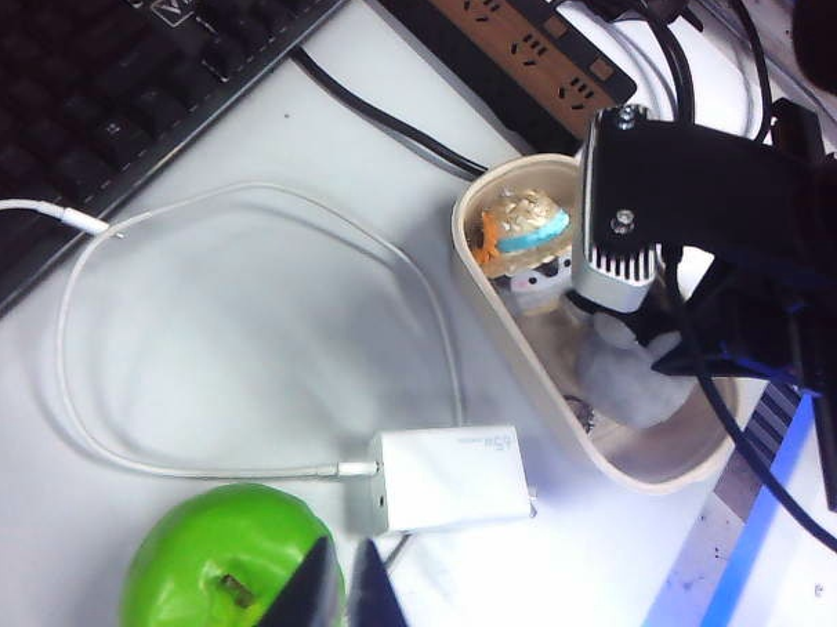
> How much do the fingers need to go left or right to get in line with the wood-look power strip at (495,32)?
right by 6.2 centimeters
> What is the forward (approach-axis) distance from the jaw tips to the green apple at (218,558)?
7.6 centimeters
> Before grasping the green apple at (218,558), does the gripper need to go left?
yes
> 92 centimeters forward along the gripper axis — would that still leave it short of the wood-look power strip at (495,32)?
no
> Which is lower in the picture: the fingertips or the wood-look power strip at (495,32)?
the fingertips
